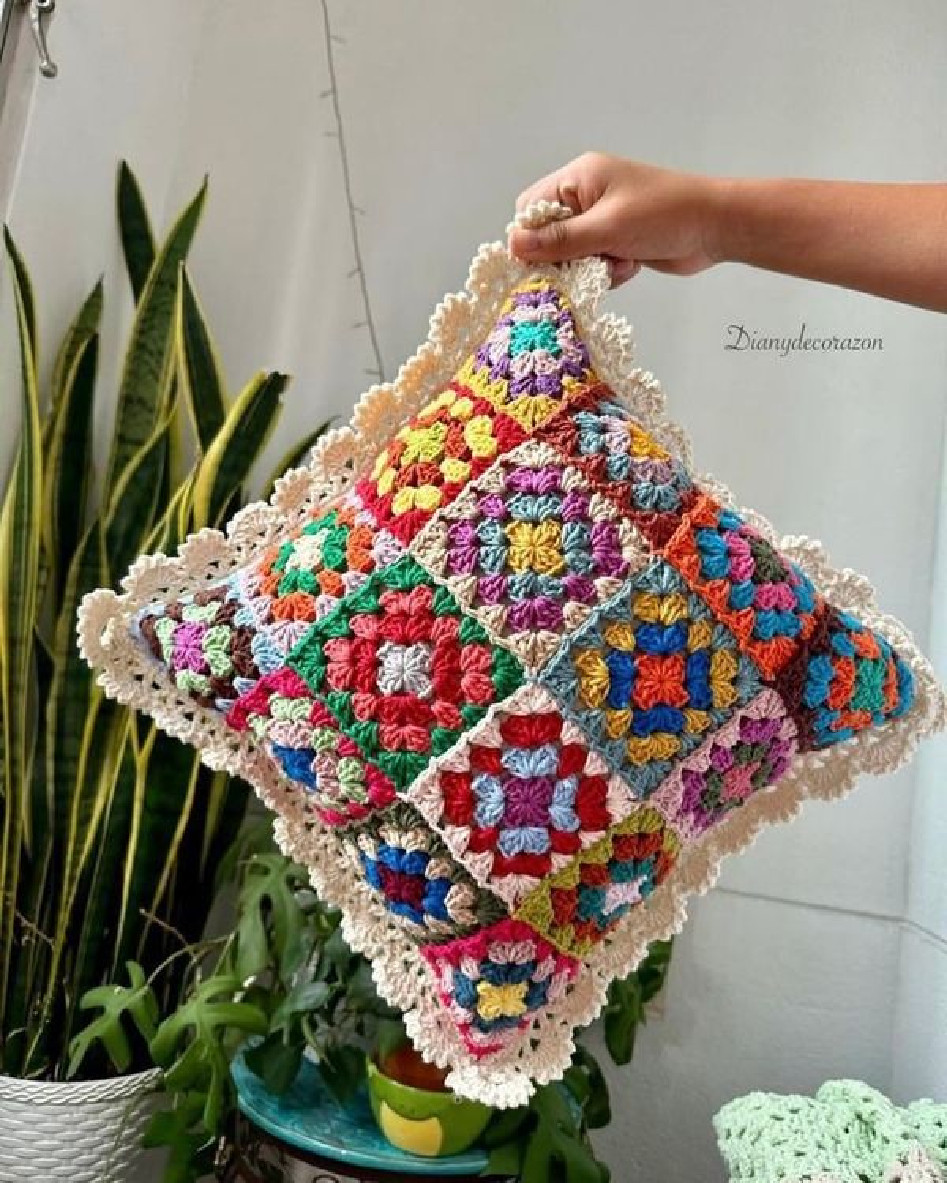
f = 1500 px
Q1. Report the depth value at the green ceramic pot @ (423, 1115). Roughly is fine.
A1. roughly 1.5 meters

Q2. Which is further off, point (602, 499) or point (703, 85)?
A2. point (703, 85)

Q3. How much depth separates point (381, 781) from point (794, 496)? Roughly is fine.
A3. roughly 0.7 meters

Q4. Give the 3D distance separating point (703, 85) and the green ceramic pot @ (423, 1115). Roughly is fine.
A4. roughly 1.4 meters

